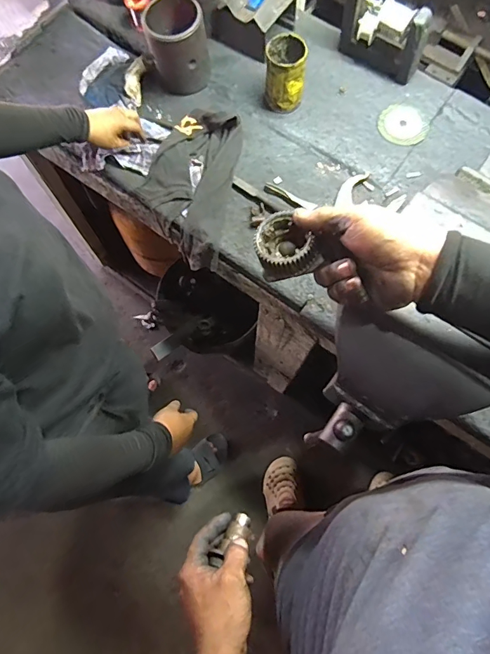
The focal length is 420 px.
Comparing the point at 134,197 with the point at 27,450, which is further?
the point at 134,197

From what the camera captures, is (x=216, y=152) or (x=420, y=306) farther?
(x=216, y=152)

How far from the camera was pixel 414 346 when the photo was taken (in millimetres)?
445

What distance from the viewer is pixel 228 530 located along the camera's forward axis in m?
0.529

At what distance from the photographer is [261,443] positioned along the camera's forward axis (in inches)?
57.90

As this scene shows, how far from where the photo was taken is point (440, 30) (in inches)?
40.03

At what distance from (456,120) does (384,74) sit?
6.97 inches

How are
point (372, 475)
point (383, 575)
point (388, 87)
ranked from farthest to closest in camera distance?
point (372, 475) → point (388, 87) → point (383, 575)

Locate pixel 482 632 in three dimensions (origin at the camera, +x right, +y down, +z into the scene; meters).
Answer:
(0.141, 0.181, 0.248)

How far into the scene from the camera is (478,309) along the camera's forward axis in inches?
14.01

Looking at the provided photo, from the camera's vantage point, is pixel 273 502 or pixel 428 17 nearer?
pixel 428 17

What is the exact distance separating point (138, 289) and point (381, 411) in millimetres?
1252

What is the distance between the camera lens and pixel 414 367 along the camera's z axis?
455 mm

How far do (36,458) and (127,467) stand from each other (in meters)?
0.147

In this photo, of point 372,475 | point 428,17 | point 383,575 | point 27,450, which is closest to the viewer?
point 383,575

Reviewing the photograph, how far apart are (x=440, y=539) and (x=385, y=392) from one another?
0.176m

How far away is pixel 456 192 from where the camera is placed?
1.663ft

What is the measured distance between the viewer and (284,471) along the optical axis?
1.395m

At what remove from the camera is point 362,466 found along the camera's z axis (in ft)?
4.550

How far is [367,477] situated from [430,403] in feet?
3.439

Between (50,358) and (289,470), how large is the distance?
1075 mm

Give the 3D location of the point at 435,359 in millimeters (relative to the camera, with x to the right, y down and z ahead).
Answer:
(201, 34, 441)

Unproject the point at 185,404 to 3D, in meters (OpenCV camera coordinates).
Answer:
(-0.210, 0.275, 1.480)
